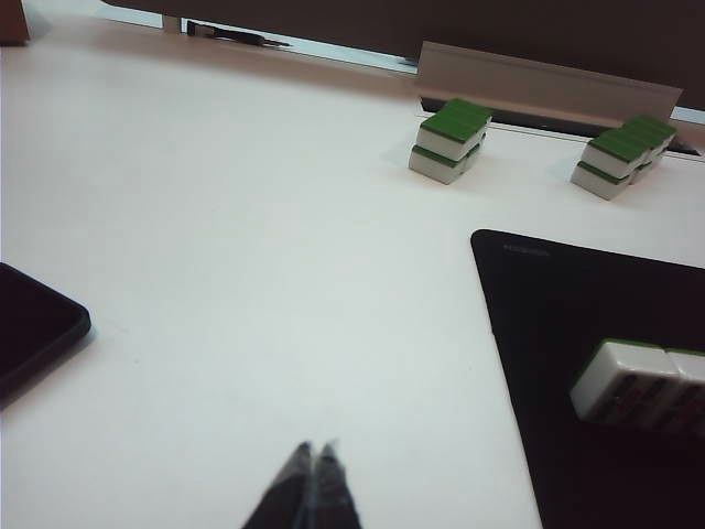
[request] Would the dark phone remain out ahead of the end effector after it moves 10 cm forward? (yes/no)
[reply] Yes
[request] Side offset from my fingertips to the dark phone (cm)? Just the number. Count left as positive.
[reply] +14.2
